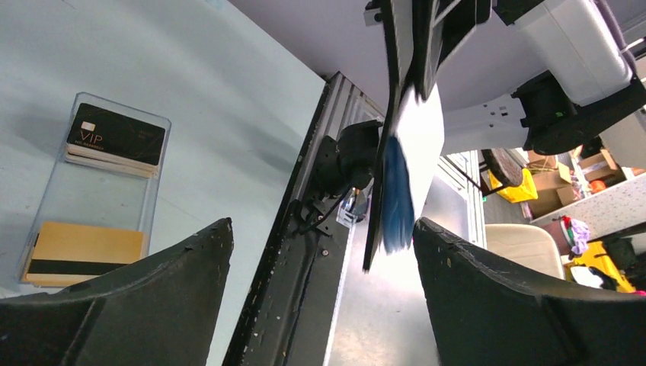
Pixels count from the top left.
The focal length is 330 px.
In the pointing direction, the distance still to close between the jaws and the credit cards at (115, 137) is 0.189 m.
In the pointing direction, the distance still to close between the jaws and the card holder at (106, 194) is 0.150 m.
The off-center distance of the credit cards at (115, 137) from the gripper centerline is 0.230 m left.
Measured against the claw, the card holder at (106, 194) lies left.
